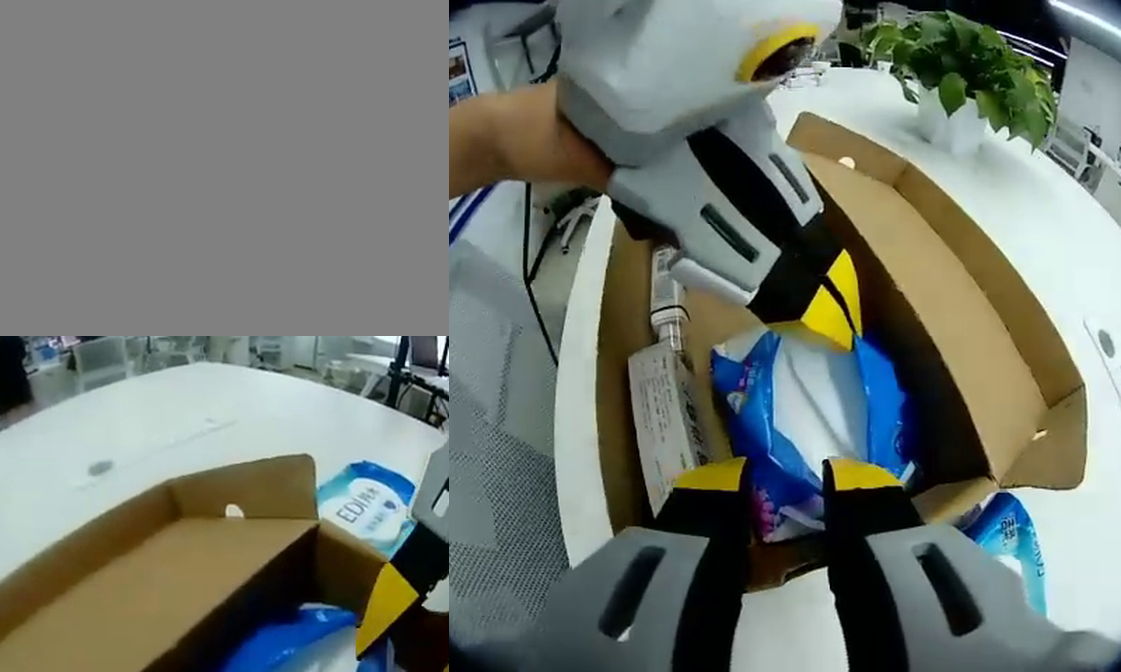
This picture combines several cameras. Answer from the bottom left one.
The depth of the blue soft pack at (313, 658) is 0.134 metres.
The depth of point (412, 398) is 1.750 metres.
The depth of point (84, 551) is 0.219 metres.
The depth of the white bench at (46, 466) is 0.424 metres.
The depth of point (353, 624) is 0.144 metres.
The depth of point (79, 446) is 0.472 metres.
